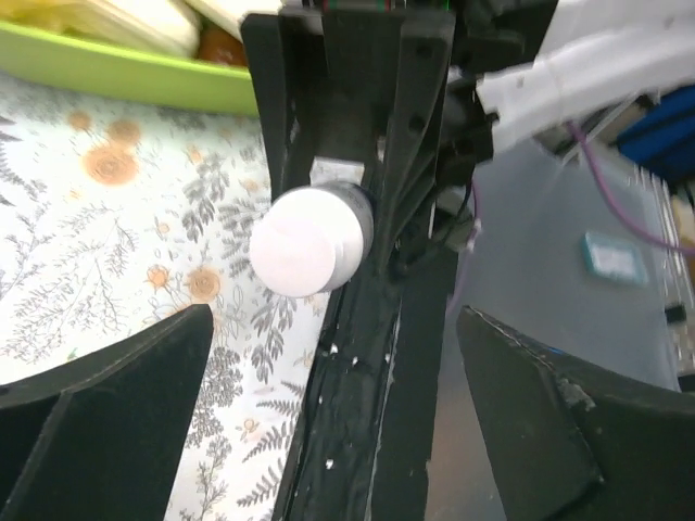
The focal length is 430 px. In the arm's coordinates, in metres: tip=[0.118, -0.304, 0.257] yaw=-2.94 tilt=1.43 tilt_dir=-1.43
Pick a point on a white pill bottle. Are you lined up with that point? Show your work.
White pill bottle: pixel (312, 239)
Going straight down, the gripper lands at: (217, 426)
Offset right in the picture ≈ -0.007 m, after correcting for the viewing angle (in raw pixels, the point is right of the landing spot)
Offset up in the picture ≈ 0.037 m
Picture right, in the arm's axes = (cos(yaw), sin(yaw)) = (cos(-2.94), sin(-2.94)) = (-0.980, -0.200)
Picture up, in the arm's axes = (-sin(yaw), cos(yaw)) = (0.200, -0.980)
Move = offset right × picture right + offset up × picture up = -0.007 × (-0.980, -0.200) + 0.037 × (0.200, -0.980) = (0.014, -0.035) m
Target = tip + move = (0.118, -0.304) + (0.014, -0.035) = (0.132, -0.339) m
Distance to move = √(0.014² + (-0.035)²) = 0.038 m
Lined up (within 0.02 m)? 0.038 ≥ 0.02, so no
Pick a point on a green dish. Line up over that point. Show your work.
Green dish: pixel (35, 54)
Going straight down, the gripper lands at: (217, 426)
Offset right in the picture ≈ -0.200 m
Offset up in the picture ≈ 0.262 m
Picture right, in the arm's axes = (cos(yaw), sin(yaw)) = (cos(-2.94), sin(-2.94)) = (-0.980, -0.200)
Picture up, in the arm's axes = (-sin(yaw), cos(yaw)) = (0.200, -0.980)
Move = offset right × picture right + offset up × picture up = -0.200 × (-0.980, -0.200) + 0.262 × (0.200, -0.980) = (0.248, -0.217) m
Target = tip + move = (0.118, -0.304) + (0.248, -0.217) = (0.366, -0.521) m
Distance to move = √(0.248² + (-0.217)²) = 0.330 m
Lined up before moving (within 0.02 m)? 0.330 ≥ 0.02, so no
